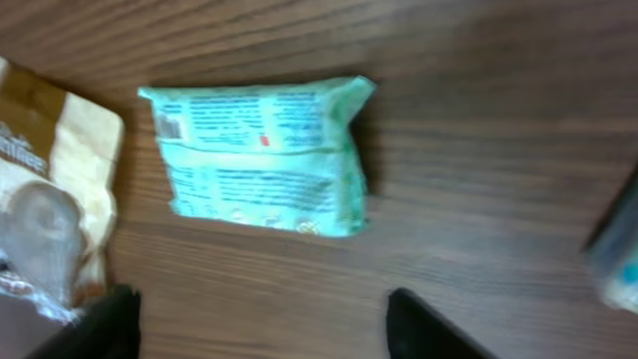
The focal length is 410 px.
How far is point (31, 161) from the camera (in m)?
0.269
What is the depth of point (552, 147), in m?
0.162
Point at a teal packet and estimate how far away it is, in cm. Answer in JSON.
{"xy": [255, 141], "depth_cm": 18.8}
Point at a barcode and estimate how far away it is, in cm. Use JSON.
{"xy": [168, 124], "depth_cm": 21.3}
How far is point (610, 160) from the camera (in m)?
0.156
